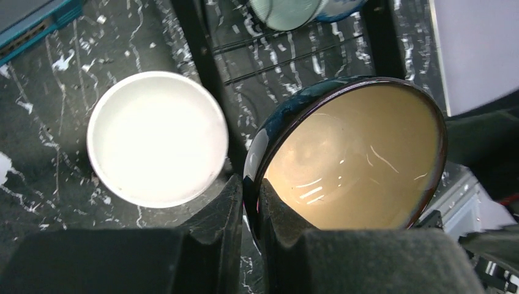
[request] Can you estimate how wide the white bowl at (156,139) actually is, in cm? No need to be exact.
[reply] 11 cm
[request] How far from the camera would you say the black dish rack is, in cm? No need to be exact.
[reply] 33 cm
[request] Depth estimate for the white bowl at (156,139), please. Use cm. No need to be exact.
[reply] 23 cm
